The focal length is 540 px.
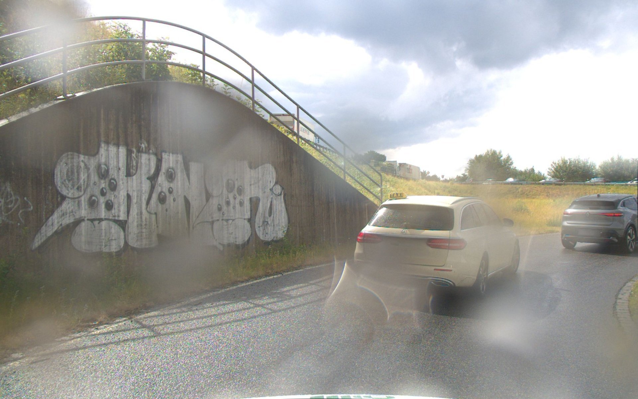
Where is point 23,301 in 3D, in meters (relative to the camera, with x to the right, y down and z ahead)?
(-3.72, 1.24, 6.65)

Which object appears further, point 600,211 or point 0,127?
point 600,211

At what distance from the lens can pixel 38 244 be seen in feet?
26.3

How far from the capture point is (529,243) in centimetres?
1671

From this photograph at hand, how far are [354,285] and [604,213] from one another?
30.3ft

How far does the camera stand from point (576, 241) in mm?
15479

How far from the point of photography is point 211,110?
12.0 meters

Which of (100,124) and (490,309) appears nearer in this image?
(490,309)

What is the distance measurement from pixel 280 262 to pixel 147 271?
2.74 m

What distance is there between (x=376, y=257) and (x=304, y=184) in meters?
7.37

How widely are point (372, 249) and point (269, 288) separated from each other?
1.80 meters

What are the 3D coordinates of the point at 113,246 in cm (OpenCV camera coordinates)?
(-371, 83, 944)

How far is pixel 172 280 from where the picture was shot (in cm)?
887

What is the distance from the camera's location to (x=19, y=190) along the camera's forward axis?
7.76 meters

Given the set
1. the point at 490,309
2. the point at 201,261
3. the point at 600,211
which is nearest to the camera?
the point at 490,309

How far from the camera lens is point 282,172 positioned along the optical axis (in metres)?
14.2

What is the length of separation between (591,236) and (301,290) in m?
9.72

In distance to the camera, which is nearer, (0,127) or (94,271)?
(0,127)

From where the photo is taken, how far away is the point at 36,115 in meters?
8.06

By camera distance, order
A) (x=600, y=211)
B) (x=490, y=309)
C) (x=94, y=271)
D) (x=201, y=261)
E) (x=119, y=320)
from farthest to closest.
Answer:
(x=600, y=211) > (x=201, y=261) > (x=94, y=271) > (x=490, y=309) > (x=119, y=320)

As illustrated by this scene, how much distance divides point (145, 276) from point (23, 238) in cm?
218

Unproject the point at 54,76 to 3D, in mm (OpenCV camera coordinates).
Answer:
(-4451, -1883, 8855)

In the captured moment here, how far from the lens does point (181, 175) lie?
11.1m
